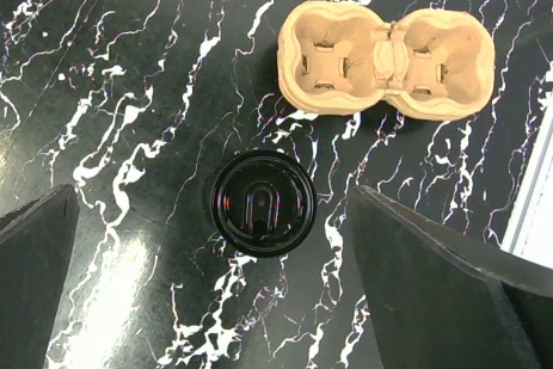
Tap the brown pulp cup carrier on its right side, camera view. Does the brown pulp cup carrier end up closer or farther, relative to the black lid?
[A] closer
[B] farther
[A]

A caption banner slides in from one edge of the photo. From which edge, top or bottom, must it come to cover the black lid before the brown pulp cup carrier?
[A] top
[B] bottom
[B]

Which would be the incorrect pick if the instruction was 'take the one on the right in this view', the brown pulp cup carrier or the black lid?
[A] the black lid
[B] the brown pulp cup carrier
[A]

